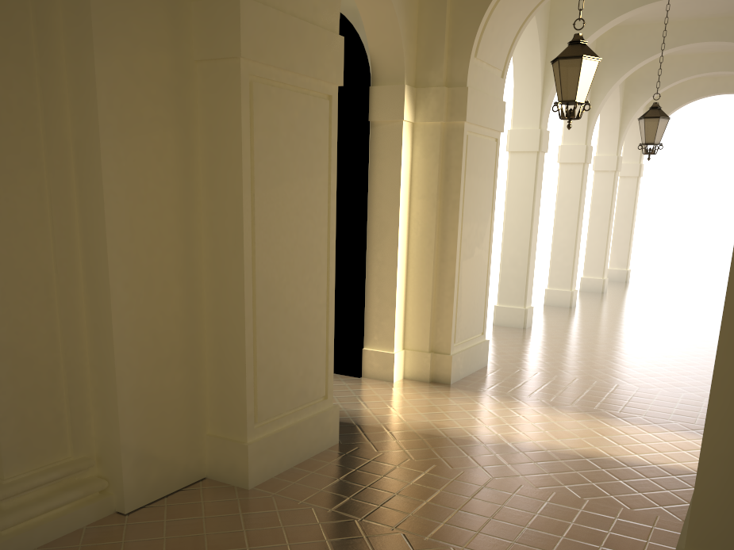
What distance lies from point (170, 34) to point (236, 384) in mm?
2808

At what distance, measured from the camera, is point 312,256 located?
265 inches

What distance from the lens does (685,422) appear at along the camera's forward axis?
8386 millimetres

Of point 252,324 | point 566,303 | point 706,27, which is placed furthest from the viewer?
point 566,303

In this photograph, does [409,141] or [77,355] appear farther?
[409,141]

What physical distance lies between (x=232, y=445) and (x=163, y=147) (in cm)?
255

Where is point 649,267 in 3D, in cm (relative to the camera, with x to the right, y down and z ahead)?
(1254, -31, 3113)

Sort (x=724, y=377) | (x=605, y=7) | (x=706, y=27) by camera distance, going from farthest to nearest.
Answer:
1. (x=706, y=27)
2. (x=605, y=7)
3. (x=724, y=377)

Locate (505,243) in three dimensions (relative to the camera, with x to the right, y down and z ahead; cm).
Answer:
(291, -64, 1479)

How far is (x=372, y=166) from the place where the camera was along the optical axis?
987 centimetres

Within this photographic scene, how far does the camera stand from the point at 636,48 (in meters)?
17.0

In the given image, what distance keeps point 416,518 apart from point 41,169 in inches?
152

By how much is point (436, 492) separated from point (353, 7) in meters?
7.06

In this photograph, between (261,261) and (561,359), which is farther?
(561,359)

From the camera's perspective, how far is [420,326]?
10.0m

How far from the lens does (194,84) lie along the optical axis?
19.4ft

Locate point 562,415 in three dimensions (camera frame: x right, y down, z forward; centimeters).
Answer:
(244, 175, 851)

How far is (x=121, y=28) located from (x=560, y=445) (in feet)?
18.6

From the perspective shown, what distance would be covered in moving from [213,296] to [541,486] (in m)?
3.45

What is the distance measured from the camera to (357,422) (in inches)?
315

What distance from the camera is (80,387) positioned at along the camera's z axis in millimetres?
5400

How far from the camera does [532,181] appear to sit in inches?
568

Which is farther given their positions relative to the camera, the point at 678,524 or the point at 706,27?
the point at 706,27
